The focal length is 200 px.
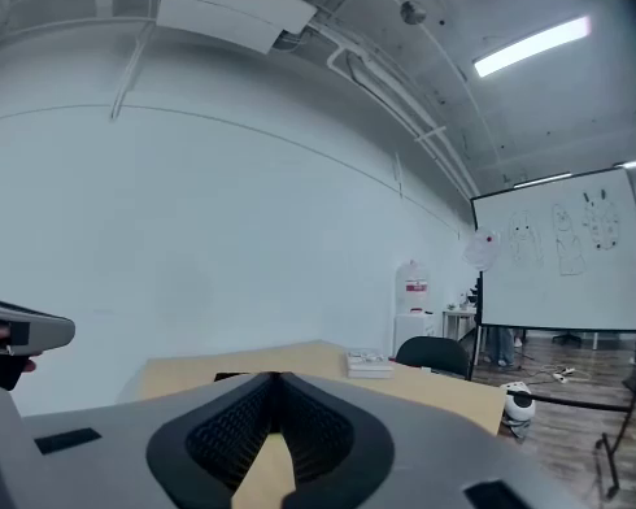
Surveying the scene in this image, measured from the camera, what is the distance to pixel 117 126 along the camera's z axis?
585 mm

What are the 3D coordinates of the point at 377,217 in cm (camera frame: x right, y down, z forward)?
(53.4, -33.3, 178.0)

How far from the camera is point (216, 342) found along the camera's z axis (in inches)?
30.58

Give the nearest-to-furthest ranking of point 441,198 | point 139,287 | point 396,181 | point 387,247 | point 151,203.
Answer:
point 139,287 < point 151,203 < point 387,247 < point 396,181 < point 441,198

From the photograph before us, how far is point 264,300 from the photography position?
38.34 inches

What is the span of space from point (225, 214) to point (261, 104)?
35.80 inches

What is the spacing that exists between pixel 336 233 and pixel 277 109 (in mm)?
1008

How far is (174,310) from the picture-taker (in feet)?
2.254

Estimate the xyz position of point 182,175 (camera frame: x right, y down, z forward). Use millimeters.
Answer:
(-651, -412, 799)

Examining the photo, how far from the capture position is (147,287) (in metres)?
0.628

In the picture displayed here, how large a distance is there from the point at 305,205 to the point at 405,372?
3.466ft

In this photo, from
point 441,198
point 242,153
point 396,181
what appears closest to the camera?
point 242,153

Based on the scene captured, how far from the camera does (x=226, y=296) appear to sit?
2.793 ft

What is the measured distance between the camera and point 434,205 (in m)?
2.852

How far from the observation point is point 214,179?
35.73 inches

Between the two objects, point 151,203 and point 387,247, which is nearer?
point 151,203

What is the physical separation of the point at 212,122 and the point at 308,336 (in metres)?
1.407

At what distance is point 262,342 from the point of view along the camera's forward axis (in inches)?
36.52

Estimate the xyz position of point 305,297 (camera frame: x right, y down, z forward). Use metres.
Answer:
(-0.070, 0.259, 1.150)

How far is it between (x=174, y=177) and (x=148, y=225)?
0.278 meters

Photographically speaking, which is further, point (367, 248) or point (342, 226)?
point (367, 248)

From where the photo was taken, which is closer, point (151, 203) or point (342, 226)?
point (151, 203)

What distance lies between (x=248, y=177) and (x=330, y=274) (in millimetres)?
790
